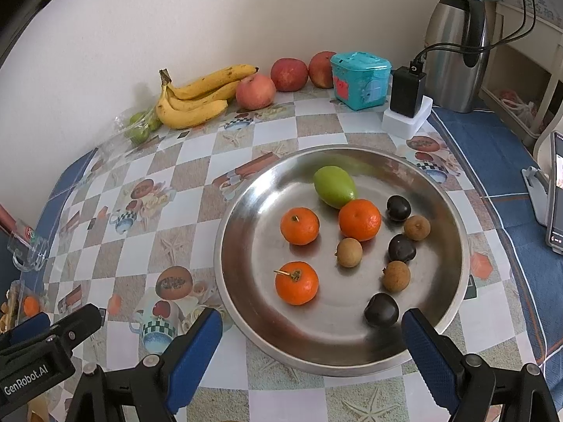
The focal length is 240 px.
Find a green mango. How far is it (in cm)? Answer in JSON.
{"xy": [335, 186], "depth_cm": 23.3}
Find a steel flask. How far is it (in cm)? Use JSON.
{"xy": [448, 74], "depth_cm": 30.1}
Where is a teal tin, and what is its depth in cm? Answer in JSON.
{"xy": [360, 80], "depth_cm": 29.4}
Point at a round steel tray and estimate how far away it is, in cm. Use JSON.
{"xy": [249, 289], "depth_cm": 21.3}
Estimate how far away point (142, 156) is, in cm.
36.1
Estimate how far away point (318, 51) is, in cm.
39.5
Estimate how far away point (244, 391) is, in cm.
17.7
